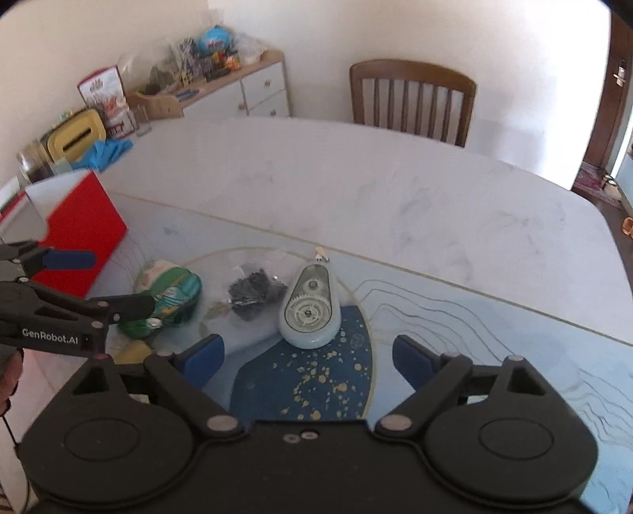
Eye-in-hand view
How far away from the viewer does the surface at (454, 198) sit? (in cm)
roughly 33.0 centimetres

Could you estimate how far the blue cloth seen at (107, 152) is from the camera? (in cm)
roughly 54.3 centimetres

Is the pale blue correction tape dispenser seen at (310, 308) farther from the camera than the surface at (126, 448)?
yes

